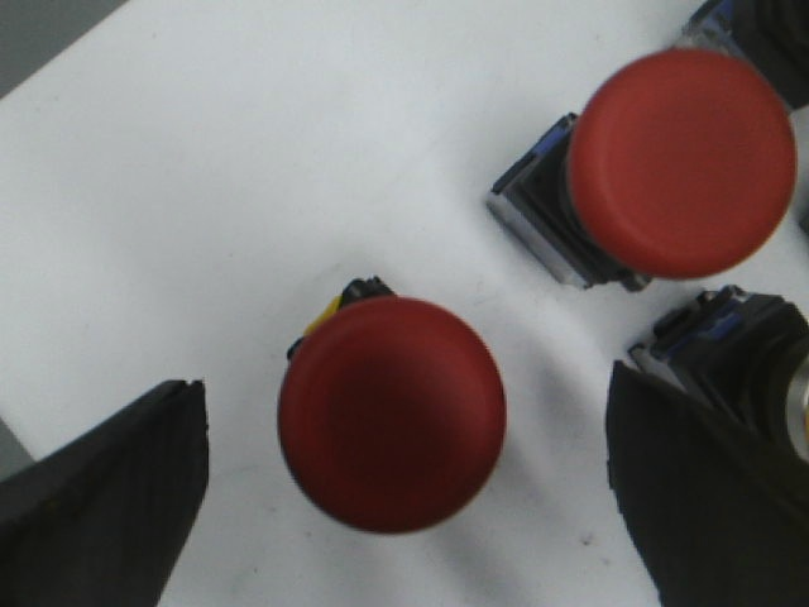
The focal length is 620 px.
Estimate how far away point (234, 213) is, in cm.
17.6
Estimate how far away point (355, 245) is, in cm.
17.8
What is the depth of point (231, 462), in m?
0.175
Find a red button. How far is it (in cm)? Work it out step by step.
Location: (680, 161)
Edge pixels: (681, 49), (681, 277)
Size in the image = 277 - 49 = 228 px
Physical size ≈ 3.8 cm
Distance = focal length · physical size / size in the image = 620 · 3.8 / 228 = 10.3 cm
